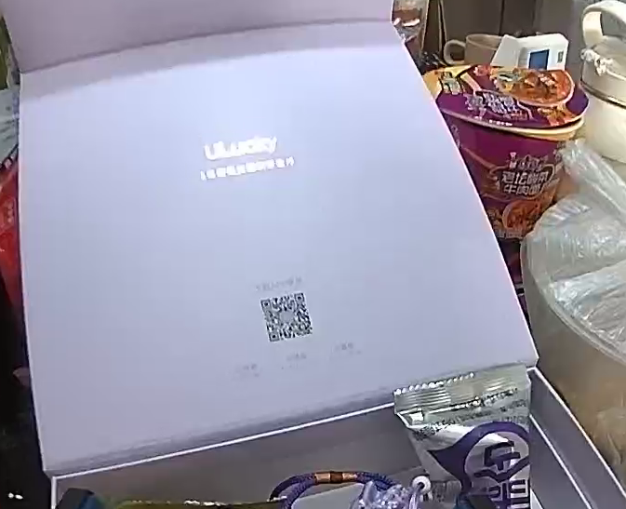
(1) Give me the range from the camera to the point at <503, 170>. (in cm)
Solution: Somewhere near 39.2cm.
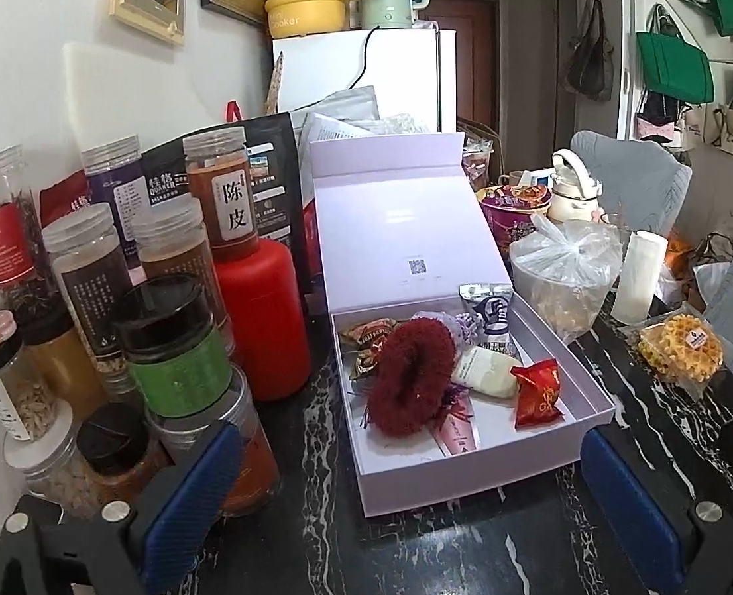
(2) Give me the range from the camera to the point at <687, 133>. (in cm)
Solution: Somewhere near 153.3cm.
